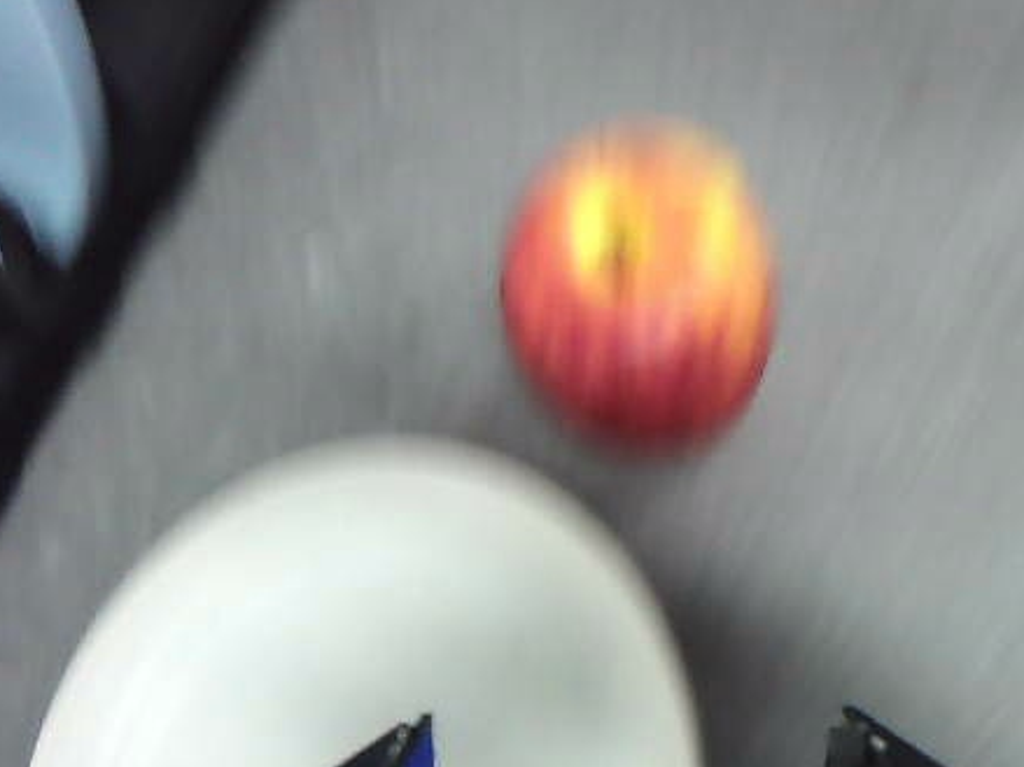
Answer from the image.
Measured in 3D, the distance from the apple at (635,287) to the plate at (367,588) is 125 mm.
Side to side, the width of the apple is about 71 mm.
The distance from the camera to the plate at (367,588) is 319 mm.
